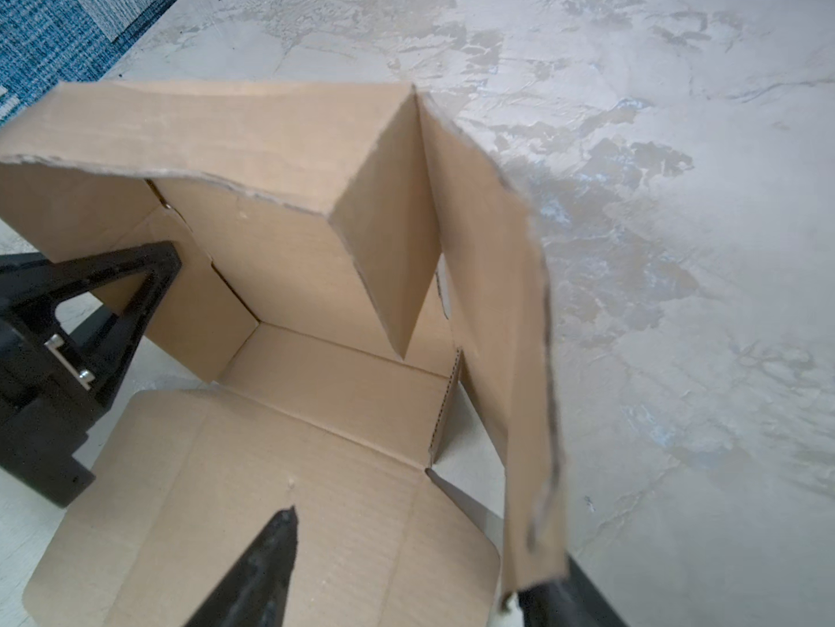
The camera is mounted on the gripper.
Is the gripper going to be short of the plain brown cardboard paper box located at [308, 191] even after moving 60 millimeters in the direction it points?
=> no
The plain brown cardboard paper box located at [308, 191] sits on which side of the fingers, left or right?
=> left
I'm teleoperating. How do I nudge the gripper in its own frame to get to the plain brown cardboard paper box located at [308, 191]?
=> left: 19 millimeters; up: 72 millimeters; forward: 24 millimeters
